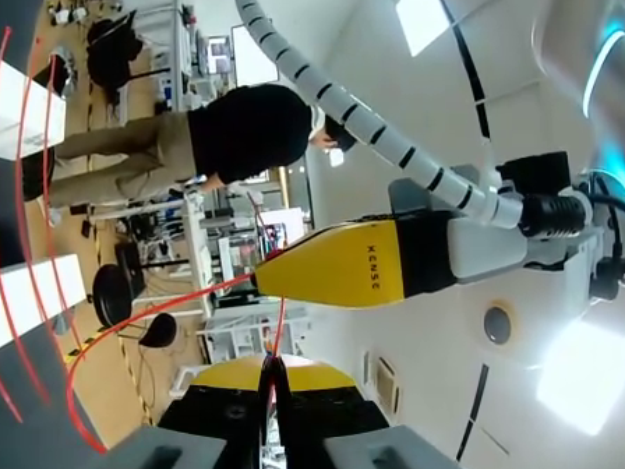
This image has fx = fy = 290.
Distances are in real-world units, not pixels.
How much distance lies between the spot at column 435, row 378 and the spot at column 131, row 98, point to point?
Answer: 412 centimetres
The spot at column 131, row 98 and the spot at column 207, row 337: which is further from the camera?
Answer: the spot at column 207, row 337
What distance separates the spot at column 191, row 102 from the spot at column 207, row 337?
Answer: 361 centimetres
